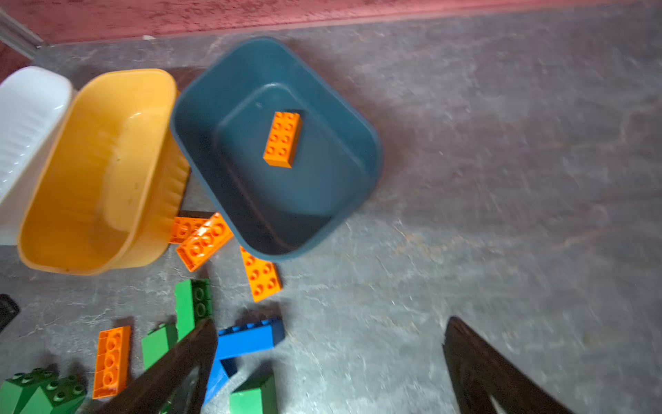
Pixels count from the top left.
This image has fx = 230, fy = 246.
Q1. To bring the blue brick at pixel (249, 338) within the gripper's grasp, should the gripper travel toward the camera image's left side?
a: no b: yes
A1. b

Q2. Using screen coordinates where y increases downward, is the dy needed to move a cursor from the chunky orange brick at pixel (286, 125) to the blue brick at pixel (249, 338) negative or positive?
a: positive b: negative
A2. a

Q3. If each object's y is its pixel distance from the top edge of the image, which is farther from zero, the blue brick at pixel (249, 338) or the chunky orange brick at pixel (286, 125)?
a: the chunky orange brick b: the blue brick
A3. b

